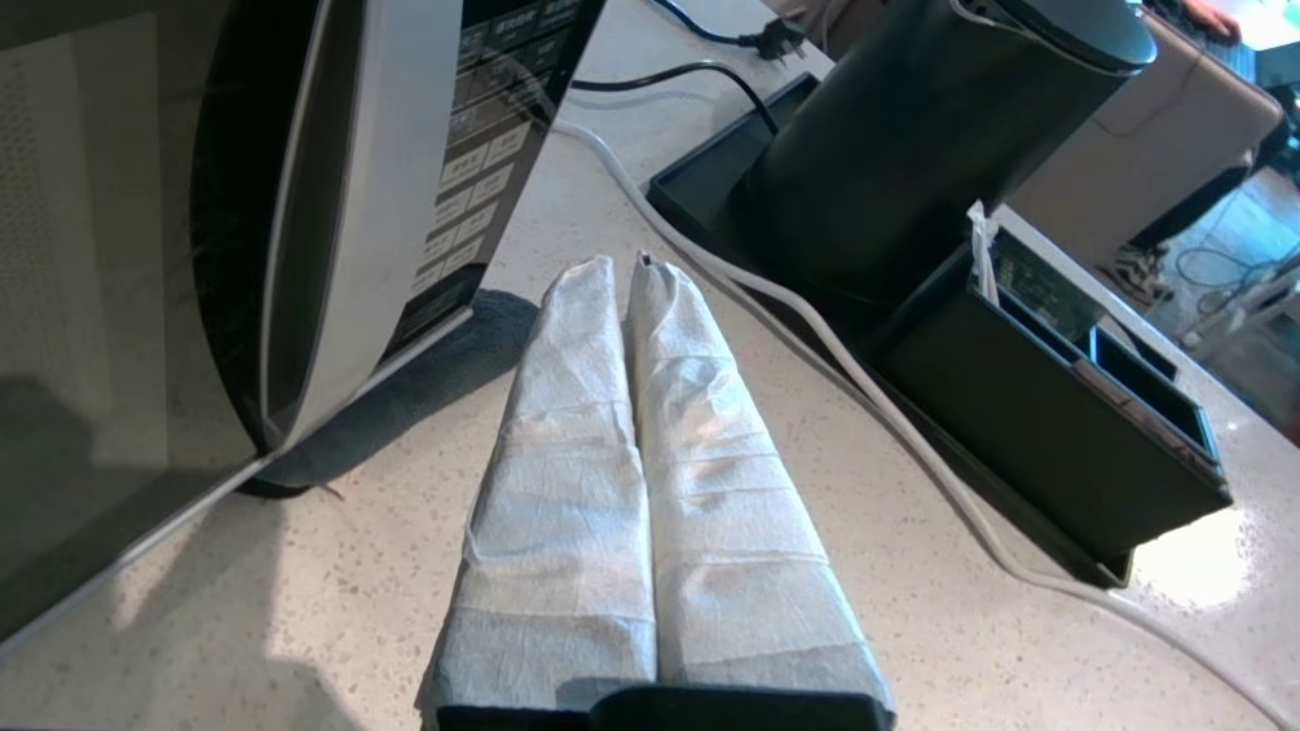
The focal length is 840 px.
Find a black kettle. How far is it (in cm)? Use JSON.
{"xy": [922, 97], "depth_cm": 42.2}
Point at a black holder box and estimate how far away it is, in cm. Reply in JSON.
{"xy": [1063, 423], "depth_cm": 43.7}
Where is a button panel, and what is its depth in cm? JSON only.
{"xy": [507, 97], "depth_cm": 25.9}
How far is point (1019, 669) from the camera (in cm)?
41.8
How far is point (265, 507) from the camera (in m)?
0.345
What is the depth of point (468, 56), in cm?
22.2
